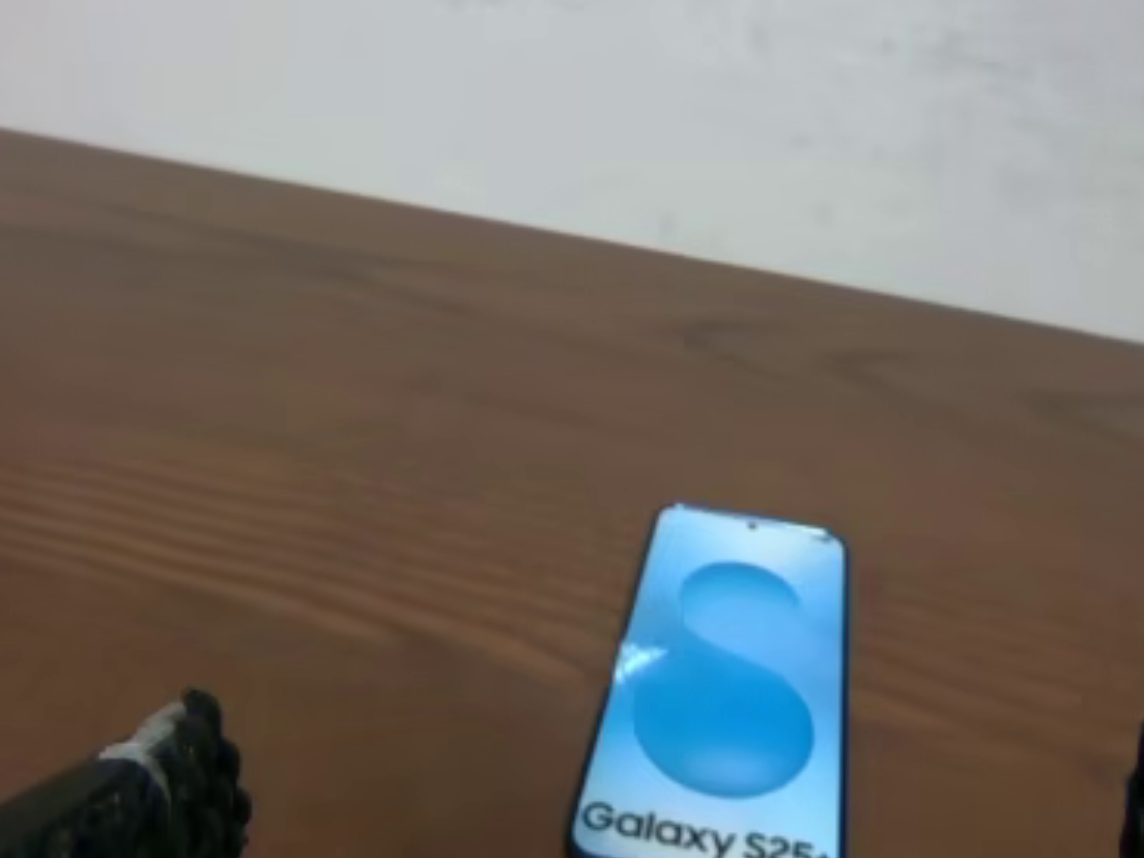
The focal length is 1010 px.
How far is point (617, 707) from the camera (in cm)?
30.7
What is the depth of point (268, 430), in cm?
40.9
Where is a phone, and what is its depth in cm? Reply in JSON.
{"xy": [719, 710], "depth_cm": 31.0}
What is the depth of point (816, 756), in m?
0.301
